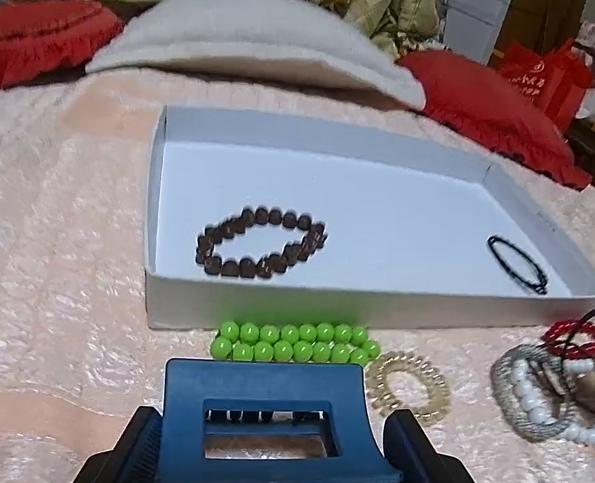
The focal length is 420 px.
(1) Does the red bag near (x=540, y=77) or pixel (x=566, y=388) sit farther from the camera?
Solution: the red bag near (x=540, y=77)
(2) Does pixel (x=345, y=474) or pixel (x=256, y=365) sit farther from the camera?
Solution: pixel (x=256, y=365)
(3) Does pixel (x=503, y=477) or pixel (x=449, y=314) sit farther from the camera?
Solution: pixel (x=449, y=314)
